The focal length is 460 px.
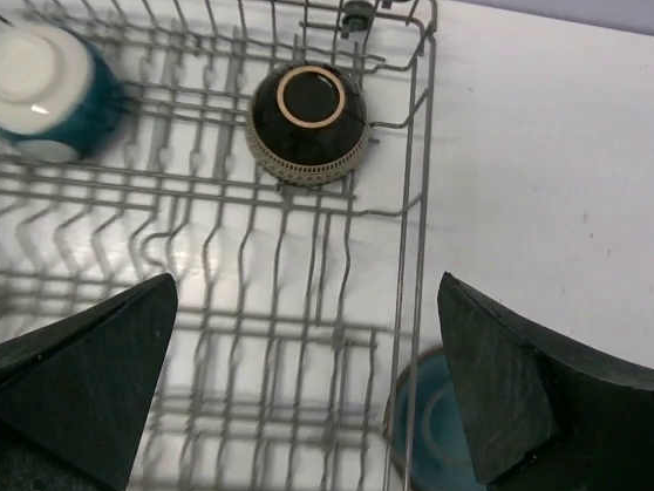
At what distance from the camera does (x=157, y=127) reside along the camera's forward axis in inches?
16.39

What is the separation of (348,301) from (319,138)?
0.145 metres

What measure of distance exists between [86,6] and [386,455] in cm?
48.9

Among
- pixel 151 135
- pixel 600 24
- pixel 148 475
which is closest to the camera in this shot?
pixel 148 475

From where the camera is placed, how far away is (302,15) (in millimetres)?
442

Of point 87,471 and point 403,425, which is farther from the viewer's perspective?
point 403,425

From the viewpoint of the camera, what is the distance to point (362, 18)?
1.361 feet

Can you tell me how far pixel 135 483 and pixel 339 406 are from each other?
17.7 centimetres

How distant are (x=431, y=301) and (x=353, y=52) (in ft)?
0.809

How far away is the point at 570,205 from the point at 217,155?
336mm

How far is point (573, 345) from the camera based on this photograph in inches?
3.63

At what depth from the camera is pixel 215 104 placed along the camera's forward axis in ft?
1.391

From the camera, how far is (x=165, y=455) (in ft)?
1.250

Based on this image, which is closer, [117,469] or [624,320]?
[117,469]

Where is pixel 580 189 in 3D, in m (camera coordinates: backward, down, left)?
(-0.444, -0.054, -0.245)

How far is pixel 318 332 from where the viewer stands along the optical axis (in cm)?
40.4

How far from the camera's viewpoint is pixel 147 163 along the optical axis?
0.410 meters

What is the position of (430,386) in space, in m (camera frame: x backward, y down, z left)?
(-0.401, 0.121, -0.089)

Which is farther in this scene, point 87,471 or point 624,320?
point 624,320

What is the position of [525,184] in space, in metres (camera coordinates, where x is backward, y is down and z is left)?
(-0.439, -0.058, -0.190)

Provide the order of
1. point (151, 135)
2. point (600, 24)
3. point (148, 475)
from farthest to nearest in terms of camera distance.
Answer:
point (600, 24) → point (151, 135) → point (148, 475)

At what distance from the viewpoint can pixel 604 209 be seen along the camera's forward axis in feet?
1.453

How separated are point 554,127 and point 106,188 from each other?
0.429 m
